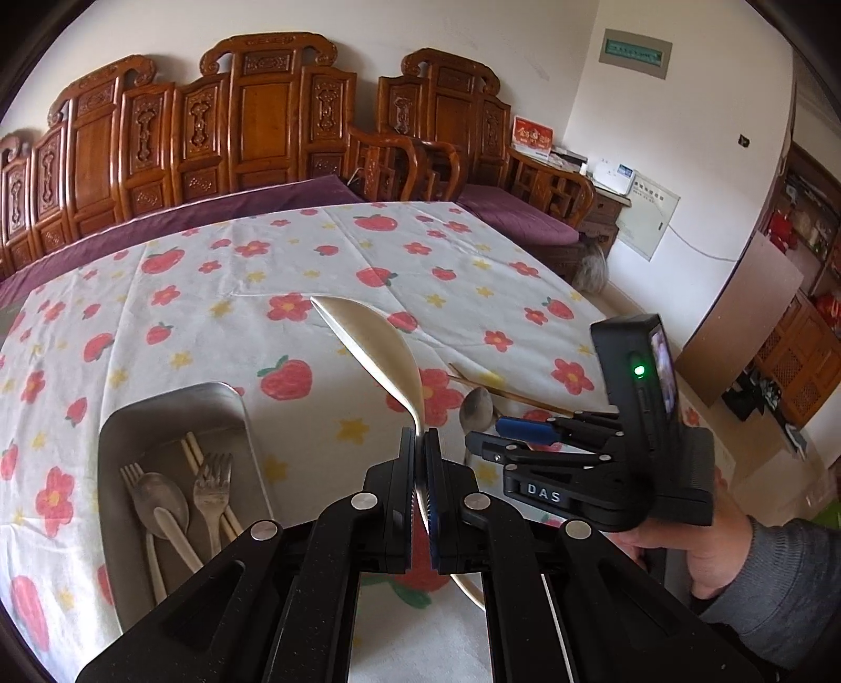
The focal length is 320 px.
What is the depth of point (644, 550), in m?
0.129
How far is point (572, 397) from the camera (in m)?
0.321
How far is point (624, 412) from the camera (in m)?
0.129
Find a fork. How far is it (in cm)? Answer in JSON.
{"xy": [211, 489], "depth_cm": 16.9}
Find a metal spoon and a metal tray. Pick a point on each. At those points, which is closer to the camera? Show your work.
Metal spoon: at (477, 413), depth ≈ 27.2 cm
Metal tray: at (150, 430), depth ≈ 17.8 cm
Depths: 17.8 < 27.2
Answer: metal tray
